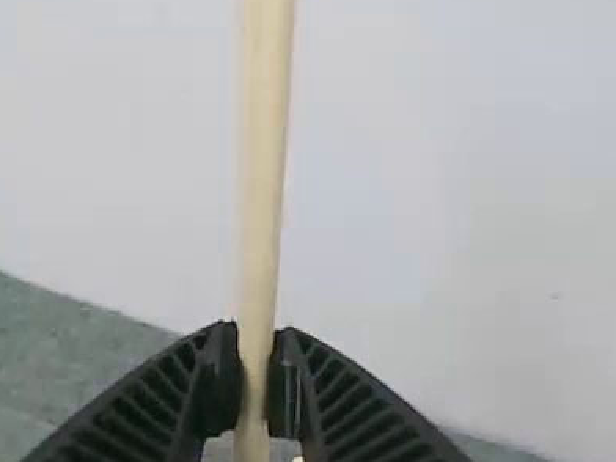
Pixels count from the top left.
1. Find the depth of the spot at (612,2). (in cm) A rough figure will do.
36 centimetres
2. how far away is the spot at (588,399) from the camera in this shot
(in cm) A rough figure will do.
49 centimetres
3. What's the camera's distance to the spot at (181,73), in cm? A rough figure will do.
45 centimetres
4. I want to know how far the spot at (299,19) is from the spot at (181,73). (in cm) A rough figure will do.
9 centimetres
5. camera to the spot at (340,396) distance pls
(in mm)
108 millimetres
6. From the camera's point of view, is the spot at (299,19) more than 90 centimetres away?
No
